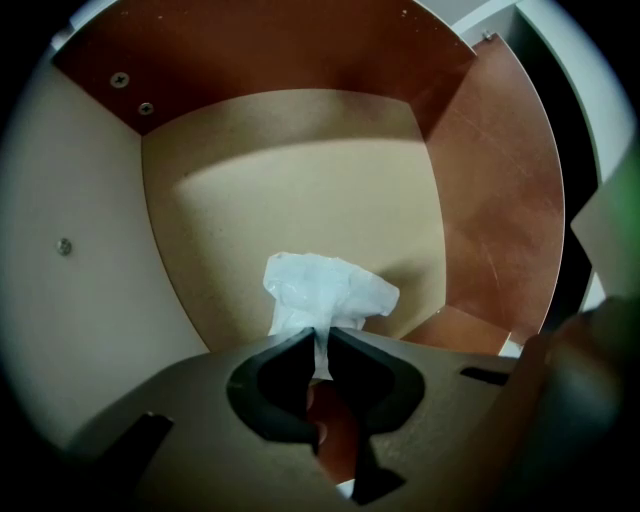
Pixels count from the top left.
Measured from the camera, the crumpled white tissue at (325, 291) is 10.6 cm away.
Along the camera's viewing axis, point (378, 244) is 13.0 cm out.
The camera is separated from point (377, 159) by 11.9 cm.
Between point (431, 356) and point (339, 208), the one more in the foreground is point (431, 356).
